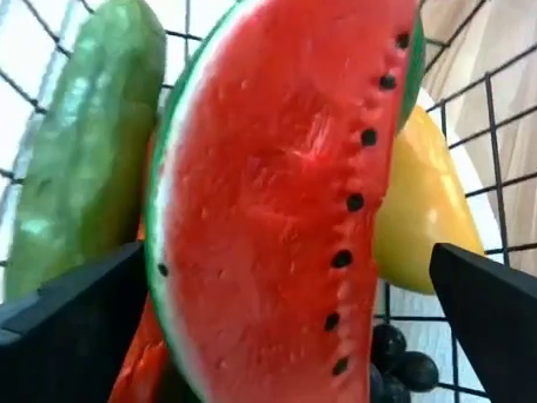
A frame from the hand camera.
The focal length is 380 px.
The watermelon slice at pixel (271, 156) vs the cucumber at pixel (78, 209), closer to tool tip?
watermelon slice
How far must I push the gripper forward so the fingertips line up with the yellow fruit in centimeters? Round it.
5
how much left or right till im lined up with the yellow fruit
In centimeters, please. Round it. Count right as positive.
5
